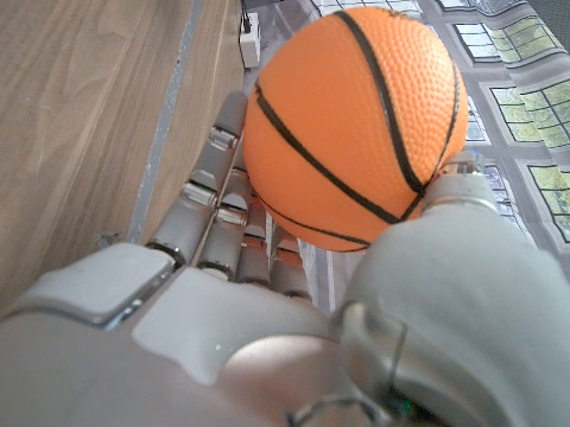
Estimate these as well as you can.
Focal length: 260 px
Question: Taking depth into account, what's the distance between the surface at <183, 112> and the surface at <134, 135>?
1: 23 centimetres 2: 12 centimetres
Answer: 2

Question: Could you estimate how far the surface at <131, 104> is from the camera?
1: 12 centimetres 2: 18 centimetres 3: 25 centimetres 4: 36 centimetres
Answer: 3

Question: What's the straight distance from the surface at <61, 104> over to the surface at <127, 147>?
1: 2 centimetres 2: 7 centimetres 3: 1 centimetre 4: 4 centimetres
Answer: 2

